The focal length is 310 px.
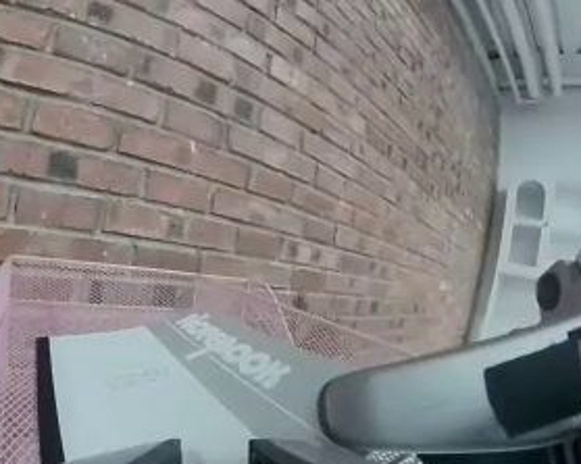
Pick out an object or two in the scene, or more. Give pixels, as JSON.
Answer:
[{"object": "flat white rectangular notebook", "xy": [146, 400]}]

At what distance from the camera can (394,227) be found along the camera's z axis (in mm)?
1003

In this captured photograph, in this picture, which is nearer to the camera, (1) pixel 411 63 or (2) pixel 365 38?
(2) pixel 365 38

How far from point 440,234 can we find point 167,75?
1234mm

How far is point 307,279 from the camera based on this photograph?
0.71m

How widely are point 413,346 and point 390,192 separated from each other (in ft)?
2.37

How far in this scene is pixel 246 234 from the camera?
0.57 m

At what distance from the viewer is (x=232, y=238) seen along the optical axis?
21.58 inches

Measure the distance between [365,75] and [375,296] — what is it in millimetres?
619

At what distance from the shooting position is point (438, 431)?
8.0cm

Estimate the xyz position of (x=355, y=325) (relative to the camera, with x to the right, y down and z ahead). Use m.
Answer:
(0.193, 0.264, 0.897)

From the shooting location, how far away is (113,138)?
0.39 m

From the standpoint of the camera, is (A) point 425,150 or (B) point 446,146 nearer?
(A) point 425,150

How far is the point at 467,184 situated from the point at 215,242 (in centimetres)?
151.3

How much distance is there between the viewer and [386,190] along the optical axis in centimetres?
94.3

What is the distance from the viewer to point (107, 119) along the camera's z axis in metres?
0.38

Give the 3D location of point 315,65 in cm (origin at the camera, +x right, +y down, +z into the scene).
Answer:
(6.5, -36.3, 68.2)

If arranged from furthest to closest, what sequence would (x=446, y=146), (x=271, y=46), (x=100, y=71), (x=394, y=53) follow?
(x=446, y=146), (x=394, y=53), (x=271, y=46), (x=100, y=71)
